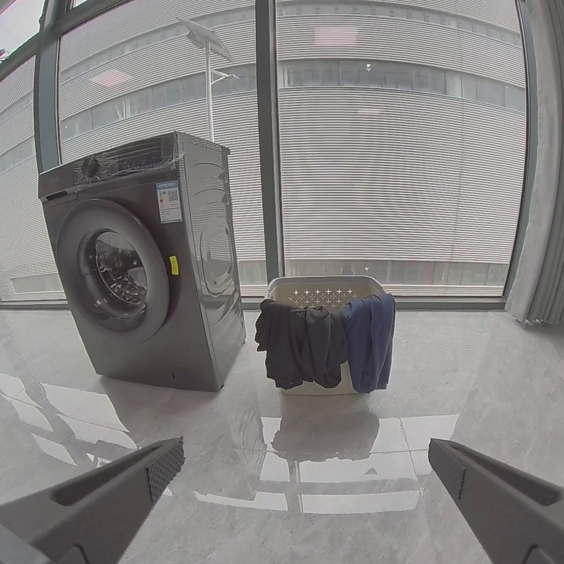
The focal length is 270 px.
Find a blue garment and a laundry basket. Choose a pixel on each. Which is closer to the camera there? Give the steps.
Blue garment: at (368, 319), depth ≈ 72.5 cm
Laundry basket: at (331, 292), depth ≈ 98.6 cm
Comparison: 72.5 < 98.6
Answer: blue garment
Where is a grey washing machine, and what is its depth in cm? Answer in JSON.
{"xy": [139, 217], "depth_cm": 65.3}
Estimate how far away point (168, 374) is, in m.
0.89
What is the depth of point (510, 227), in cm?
132.4
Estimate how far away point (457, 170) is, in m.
1.22
